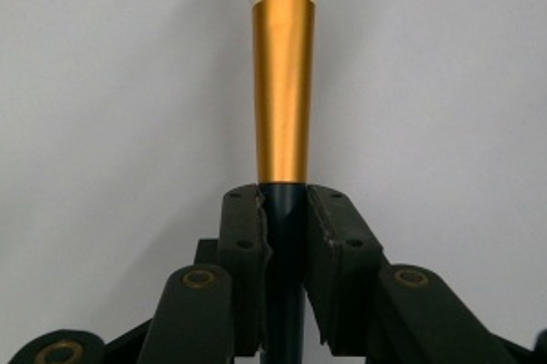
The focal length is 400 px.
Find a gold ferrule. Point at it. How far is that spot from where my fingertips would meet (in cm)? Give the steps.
Where the fingertips would meet: at (290, 245), depth ~ 11.4 cm
Gold ferrule: at (289, 70), depth ~ 8.7 cm
Ahead = object depth - fingertip depth = 8.7 - 11.4 = -2.7 cm
Right of the fingertips ~ -0.2 cm
Down from the fingertips ~ -4.0 cm
Straight-line distance = sqrt(ahead**2 + right**2 + down**2) = sqrt((-2.7)**2 + (-0.2)**2 + (-4.0)**2) = 4.8 cm
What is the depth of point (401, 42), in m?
0.139
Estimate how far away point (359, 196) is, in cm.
13.2
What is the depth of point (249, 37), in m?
0.137
